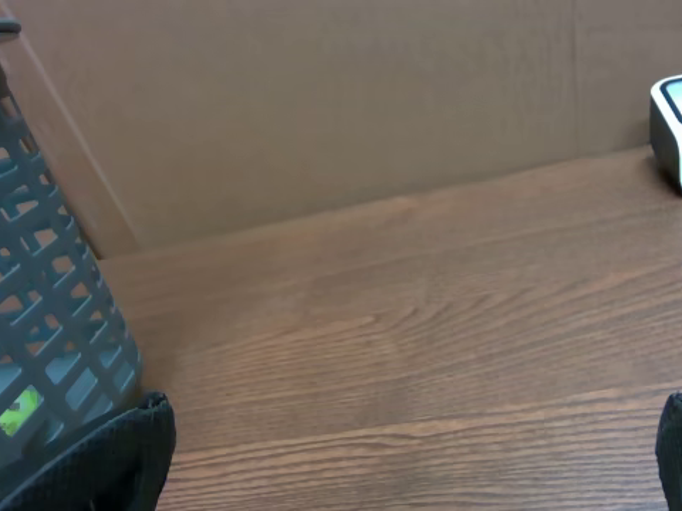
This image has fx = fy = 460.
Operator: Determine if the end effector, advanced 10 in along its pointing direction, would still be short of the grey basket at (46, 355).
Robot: no
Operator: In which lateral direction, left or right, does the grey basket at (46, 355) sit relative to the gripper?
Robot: left
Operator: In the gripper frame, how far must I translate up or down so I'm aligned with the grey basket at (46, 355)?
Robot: 3.9 in down
